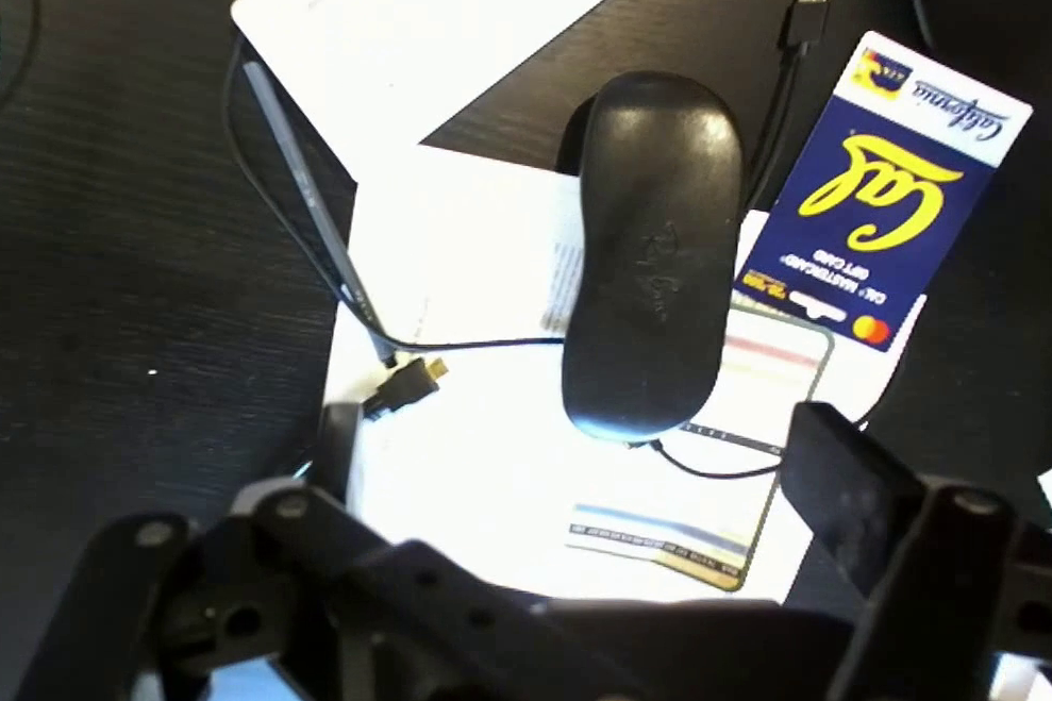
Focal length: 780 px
1. If the mouse and the card @ (917, 128) swapped places, on which side of the mouse would the card @ (917, 128) then be in the image, right or left?
Left.
2. A speaker who always confuses left and right asks for 'the left one' of the mouse and the card @ (917, 128) in this picture. Which do they actually want, the mouse or the card @ (917, 128)?
The card.
